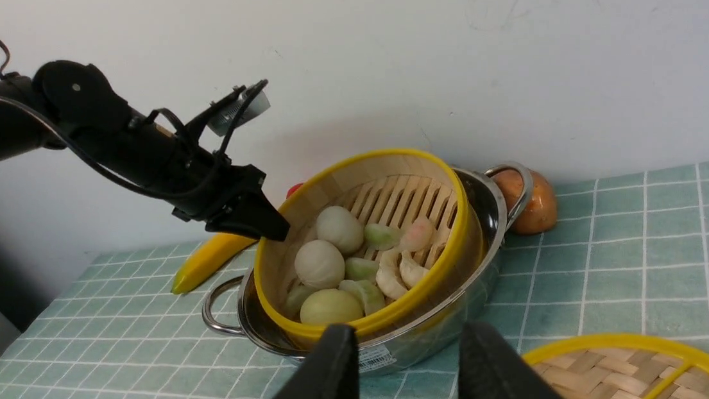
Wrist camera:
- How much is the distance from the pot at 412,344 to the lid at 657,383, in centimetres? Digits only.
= 18.4
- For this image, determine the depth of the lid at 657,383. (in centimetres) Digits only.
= 37.2
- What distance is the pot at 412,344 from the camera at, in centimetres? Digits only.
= 47.5
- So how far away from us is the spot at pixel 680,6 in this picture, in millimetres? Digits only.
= 502
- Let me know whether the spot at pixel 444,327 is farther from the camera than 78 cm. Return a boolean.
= False
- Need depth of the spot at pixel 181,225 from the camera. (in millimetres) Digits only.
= 925
